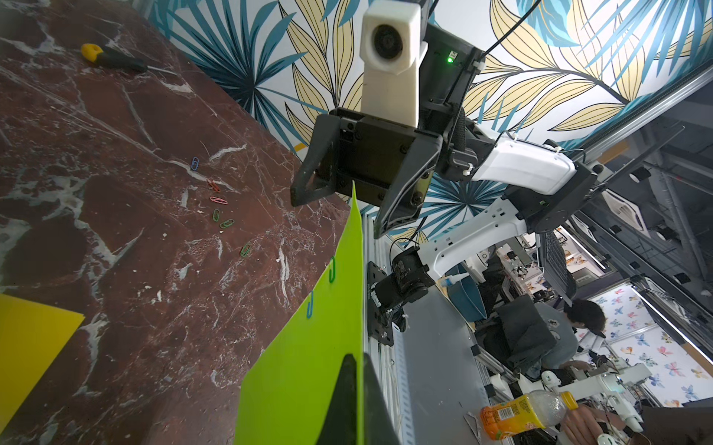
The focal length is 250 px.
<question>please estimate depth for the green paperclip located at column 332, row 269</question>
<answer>5.4 inches</answer>
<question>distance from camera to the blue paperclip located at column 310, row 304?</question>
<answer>6.0 inches</answer>
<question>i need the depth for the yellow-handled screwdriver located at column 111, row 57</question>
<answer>15.4 inches</answer>
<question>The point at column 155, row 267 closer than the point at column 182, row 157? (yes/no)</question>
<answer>yes</answer>
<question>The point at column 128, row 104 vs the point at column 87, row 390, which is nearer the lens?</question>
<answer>the point at column 87, row 390</answer>
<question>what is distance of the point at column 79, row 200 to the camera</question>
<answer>10.7 inches</answer>
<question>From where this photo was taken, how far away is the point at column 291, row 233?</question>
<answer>20.0 inches</answer>
